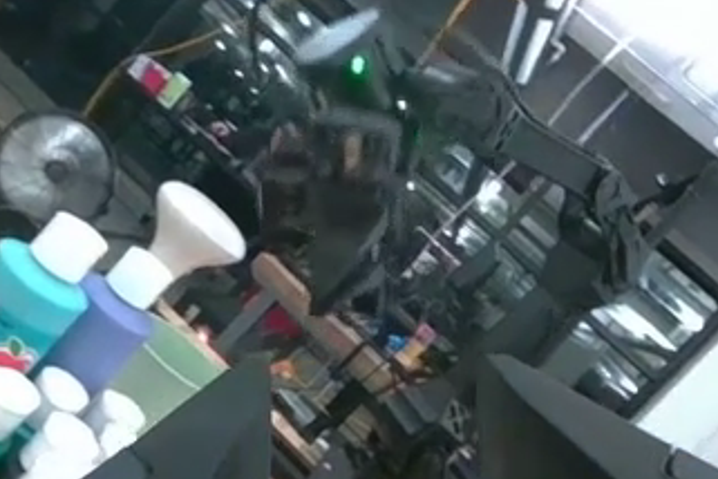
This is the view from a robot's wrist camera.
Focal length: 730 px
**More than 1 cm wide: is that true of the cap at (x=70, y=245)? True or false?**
true

